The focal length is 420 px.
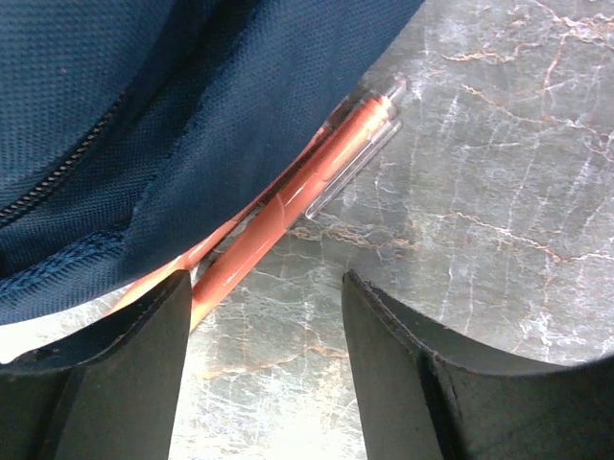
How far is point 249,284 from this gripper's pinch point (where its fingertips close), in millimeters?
12

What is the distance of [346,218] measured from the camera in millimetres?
151

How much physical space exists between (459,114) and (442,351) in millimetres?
92

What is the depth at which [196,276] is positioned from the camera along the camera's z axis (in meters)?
0.151

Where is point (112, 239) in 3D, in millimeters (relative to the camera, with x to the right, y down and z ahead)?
(-44, 2, 90)

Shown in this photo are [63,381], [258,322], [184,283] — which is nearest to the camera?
[63,381]

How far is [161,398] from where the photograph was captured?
0.104 metres

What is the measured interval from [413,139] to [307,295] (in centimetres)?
6.8

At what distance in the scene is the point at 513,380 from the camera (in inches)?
1.84

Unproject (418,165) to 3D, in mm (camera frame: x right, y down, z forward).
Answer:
(38, -22, 147)

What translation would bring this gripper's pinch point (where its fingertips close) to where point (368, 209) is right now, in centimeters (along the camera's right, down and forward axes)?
(3.6, -2.5, 0.2)

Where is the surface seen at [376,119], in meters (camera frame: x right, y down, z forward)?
(0.022, -0.036, 0.137)

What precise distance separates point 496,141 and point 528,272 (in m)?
0.047

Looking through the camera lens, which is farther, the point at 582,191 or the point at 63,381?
the point at 582,191

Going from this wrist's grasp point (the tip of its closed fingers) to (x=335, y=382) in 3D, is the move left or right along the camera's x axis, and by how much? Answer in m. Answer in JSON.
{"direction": "right", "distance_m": 0.025}

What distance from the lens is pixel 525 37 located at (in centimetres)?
13.8

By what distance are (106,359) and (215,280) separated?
0.074 metres

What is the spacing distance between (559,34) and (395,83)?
2.03 inches

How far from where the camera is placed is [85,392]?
0.198ft

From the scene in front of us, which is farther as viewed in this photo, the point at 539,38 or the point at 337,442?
the point at 337,442

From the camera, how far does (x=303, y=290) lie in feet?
0.517

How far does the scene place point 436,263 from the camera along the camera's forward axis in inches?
6.01

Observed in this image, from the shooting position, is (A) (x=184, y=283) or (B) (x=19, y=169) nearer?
(B) (x=19, y=169)

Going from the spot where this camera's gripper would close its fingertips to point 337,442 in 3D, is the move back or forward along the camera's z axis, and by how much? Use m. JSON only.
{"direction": "forward", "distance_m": 0.020}

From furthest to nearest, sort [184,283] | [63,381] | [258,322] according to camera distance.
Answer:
[258,322] > [184,283] > [63,381]

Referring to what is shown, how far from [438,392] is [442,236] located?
3.59 inches

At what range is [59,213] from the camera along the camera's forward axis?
103 millimetres
